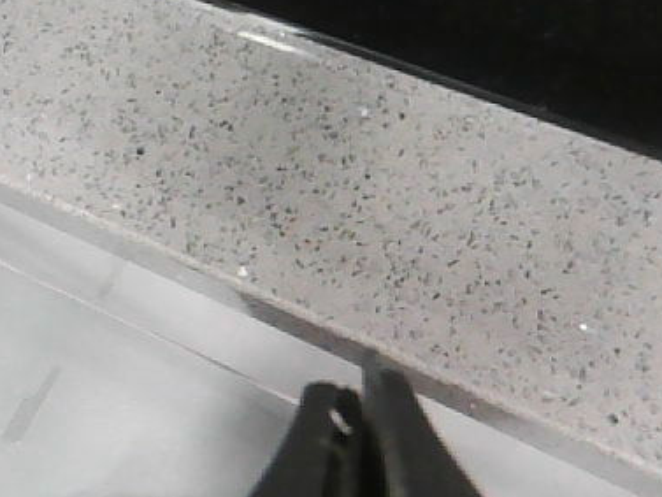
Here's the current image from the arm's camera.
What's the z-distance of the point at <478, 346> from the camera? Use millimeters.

Roughly 244 millimeters.

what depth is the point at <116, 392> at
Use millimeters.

Somewhere near 1020 millimeters.

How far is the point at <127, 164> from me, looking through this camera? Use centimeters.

Approximately 28.0 centimeters.

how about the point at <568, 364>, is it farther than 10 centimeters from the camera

yes

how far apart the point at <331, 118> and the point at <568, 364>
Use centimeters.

Somewhere around 10.5 centimeters.

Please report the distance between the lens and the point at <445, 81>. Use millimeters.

Around 272 millimeters.

